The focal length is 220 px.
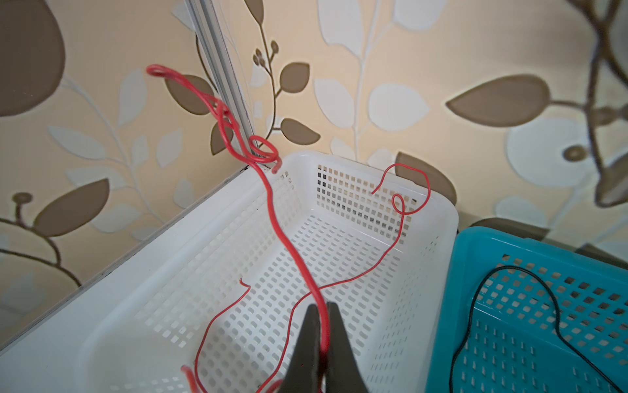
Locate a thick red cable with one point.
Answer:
[271,204]

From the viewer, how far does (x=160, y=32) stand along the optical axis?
372 mm

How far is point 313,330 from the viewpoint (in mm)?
75

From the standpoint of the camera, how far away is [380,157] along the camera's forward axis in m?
0.36

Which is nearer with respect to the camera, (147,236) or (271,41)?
(271,41)

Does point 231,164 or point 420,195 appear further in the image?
point 231,164

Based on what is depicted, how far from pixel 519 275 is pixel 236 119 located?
554mm

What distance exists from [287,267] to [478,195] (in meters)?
0.29

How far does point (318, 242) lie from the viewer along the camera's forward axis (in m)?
0.37

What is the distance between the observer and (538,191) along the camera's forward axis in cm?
25.2

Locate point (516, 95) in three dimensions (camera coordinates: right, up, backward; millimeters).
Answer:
(191, 87, -216)

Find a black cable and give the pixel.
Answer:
(557,327)

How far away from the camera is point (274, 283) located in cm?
32.7

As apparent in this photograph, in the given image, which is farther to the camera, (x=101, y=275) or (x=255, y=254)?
(x=101, y=275)

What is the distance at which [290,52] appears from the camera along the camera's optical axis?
347mm

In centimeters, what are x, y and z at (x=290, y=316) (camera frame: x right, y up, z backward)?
(-4.1, -15.8, -29.3)

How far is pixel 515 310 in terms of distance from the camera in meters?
0.26

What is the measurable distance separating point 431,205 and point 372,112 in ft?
0.48

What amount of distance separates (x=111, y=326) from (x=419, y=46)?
0.41 meters
